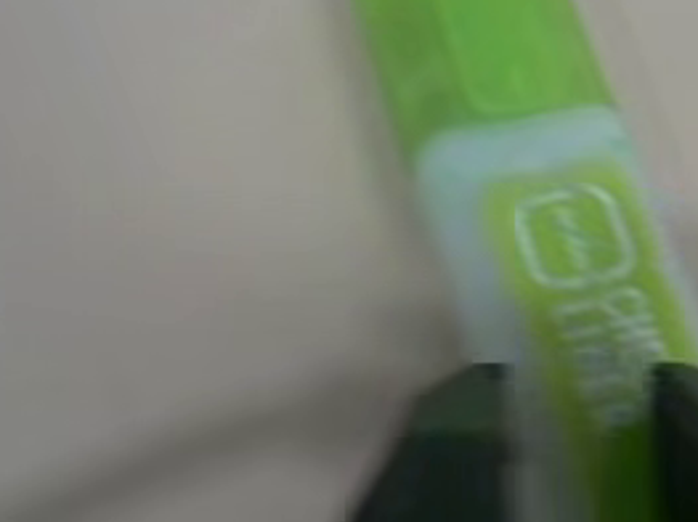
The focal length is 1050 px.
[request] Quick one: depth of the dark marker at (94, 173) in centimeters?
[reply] This image doesn't seem to have a dark marker in it.
